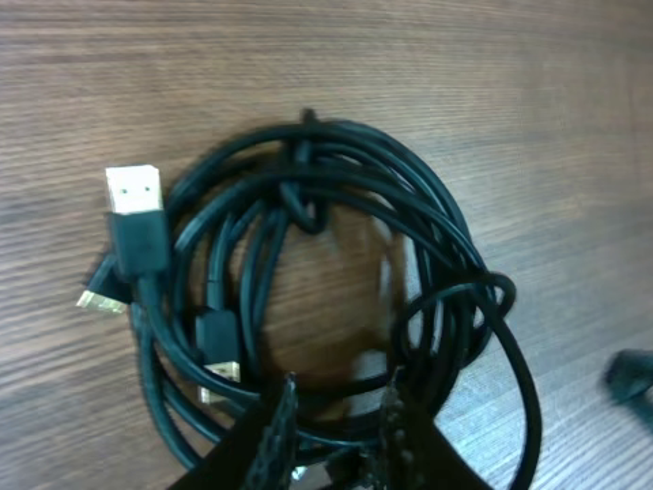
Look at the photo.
The point at x=285, y=409 and the point at x=557, y=86: distance?
a) 168 millimeters
b) 408 millimeters
c) 262 millimeters
Answer: c
For this image, is the camera closer to the point at x=387, y=33 or not, when compared with the point at x=557, y=86?
a) No
b) Yes
Answer: b
how far away is the point at x=268, y=313 from the camera in this shot
a) 91 millimeters
b) 176 millimeters
Answer: b
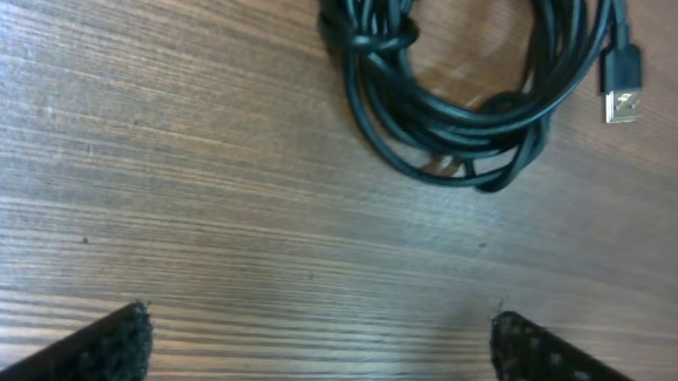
The point at x=185, y=190 and the point at x=618, y=232: distance?
a) 103 millimeters
b) 280 millimeters
c) 170 millimeters
d) 461 millimeters
Answer: b
For this image, is the camera closer to the point at x=618, y=232 or not, when compared with the point at x=153, y=114?
a) Yes
b) No
Answer: b
how far away is the point at x=185, y=190 from the camera in this shot
a) 156 millimeters
b) 289 millimeters
Answer: a
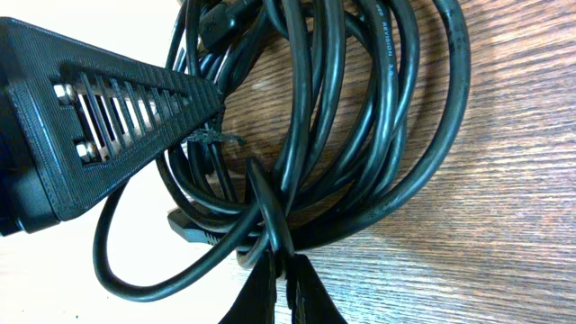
The point at x=446, y=139 and the point at x=362, y=275: distance?
a) 108 millimeters
b) 192 millimeters
c) 61 millimeters
Answer: c
For this image, is the camera closer to the point at x=362, y=275 or not, when compared with the point at x=446, y=139?
a) Yes
b) No
Answer: b
how far away is the point at x=23, y=253 from the camera in this shot
a) 763 millimeters
b) 1634 millimeters
c) 356 millimeters
d) 167 millimeters
Answer: c
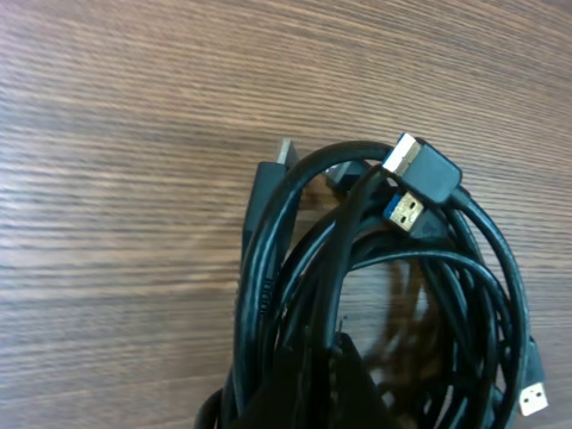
The point at x=154, y=73 and the point at x=160, y=31: distance?
Answer: 15 millimeters.
how far away is the point at x=154, y=73 from the camera in this shot
a) 214 millimeters
b) 136 millimeters
c) 337 millimeters
Answer: b
